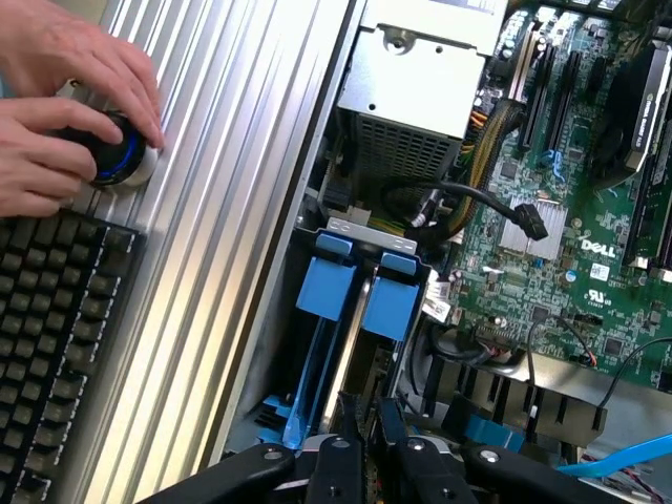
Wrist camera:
Which one is closer up, the spot at pixel (408, 235) or the disk seen at (391, 302)?
Should be the disk seen at (391, 302).
I want the one farther from the camera, the round knob seen at (117, 158) or the spot at pixel (340, 98).
the round knob seen at (117, 158)
Find the distance between the spot at pixel (523, 370) and the camera. A rough figure will do.
334 millimetres.
Am I right that the black keyboard seen at (53, 316) is closer to the camera than the spot at pixel (334, 126), or not? True or false?
false
Say whether the spot at pixel (215, 126) sits closer to the lens than the spot at pixel (274, 456) does. True or false?
false
I want to know how far the spot at pixel (286, 19) is from the camera. A rough figure will do.
Depth: 393 millimetres.
